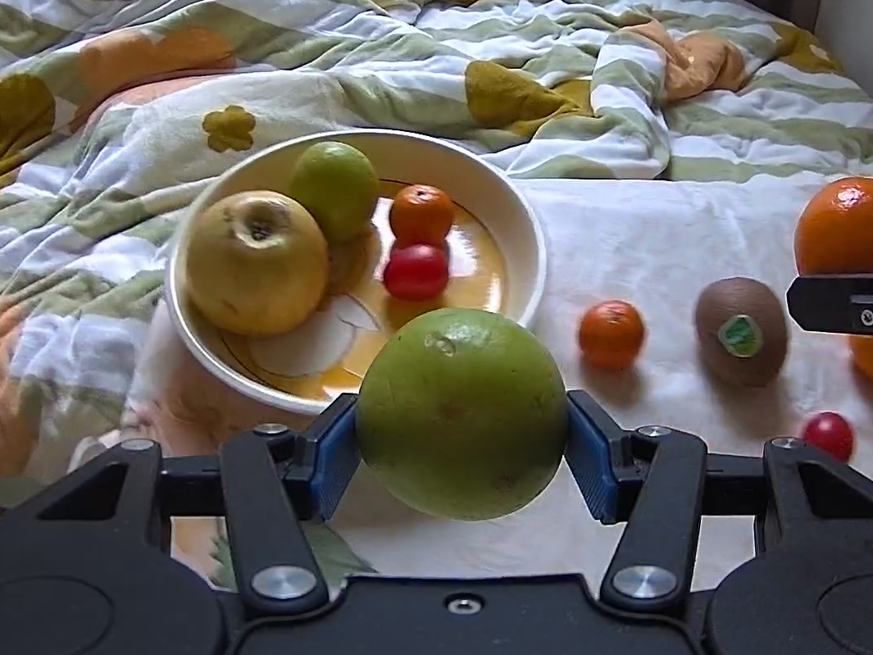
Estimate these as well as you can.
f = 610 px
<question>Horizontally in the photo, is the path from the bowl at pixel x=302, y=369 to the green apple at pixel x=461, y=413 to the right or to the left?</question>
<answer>right</answer>
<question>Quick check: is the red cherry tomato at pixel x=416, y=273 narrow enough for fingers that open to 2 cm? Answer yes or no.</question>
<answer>no</answer>
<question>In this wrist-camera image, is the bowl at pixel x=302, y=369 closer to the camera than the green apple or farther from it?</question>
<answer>farther</answer>
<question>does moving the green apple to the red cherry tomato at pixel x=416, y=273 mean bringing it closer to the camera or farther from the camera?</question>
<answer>farther</answer>
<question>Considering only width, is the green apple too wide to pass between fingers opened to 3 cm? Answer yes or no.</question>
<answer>yes</answer>
